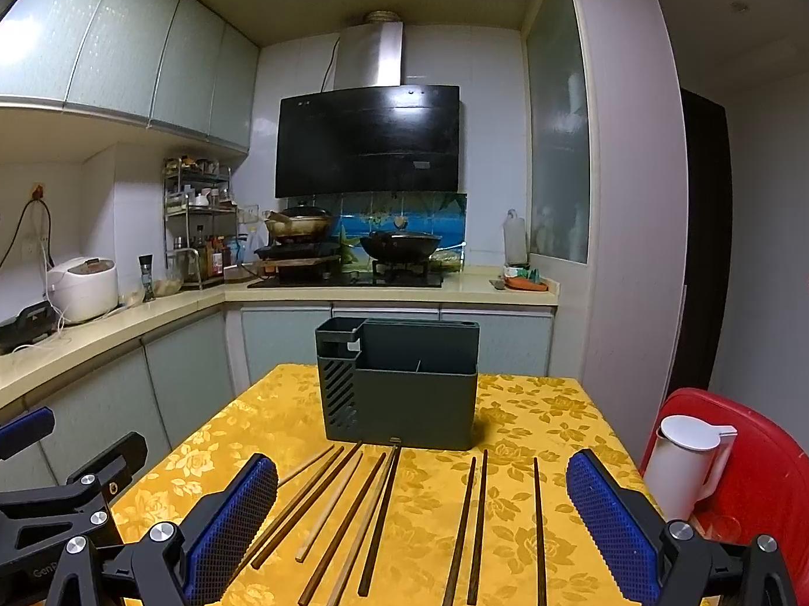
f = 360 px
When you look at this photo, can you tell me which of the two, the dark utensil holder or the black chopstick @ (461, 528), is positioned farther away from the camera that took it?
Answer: dark utensil holder
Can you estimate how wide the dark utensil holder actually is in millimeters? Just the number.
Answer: 204
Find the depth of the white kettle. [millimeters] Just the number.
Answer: 493
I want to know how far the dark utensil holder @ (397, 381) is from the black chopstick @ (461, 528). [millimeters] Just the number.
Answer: 198
